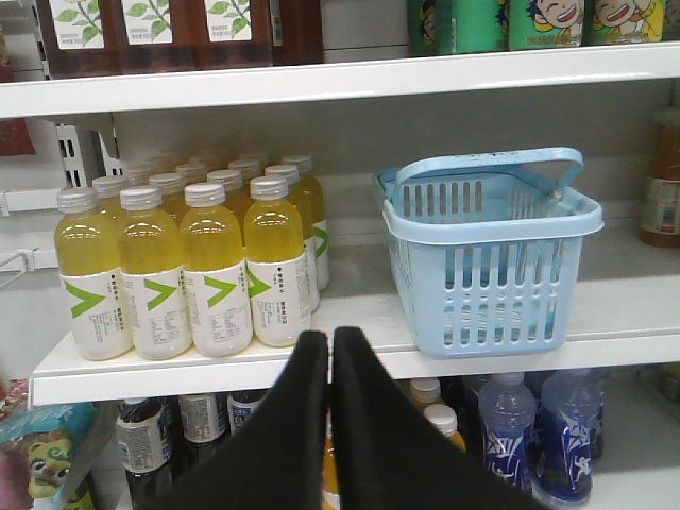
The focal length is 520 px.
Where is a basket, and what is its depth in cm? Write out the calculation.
Pixel: (489, 288)
Opposite edges: (486, 154), (504, 354)
Span in the image = √((504 − 486)² + (354 − 154)²) = 201 px
Actual span ≈ 20.3 cm
Distance = focal length × actual span ÷ span in the image = 520 × 20.3 ÷ 201 = 52.5 cm
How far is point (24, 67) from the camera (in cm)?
79.7
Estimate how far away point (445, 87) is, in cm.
47.0
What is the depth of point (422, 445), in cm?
7.3
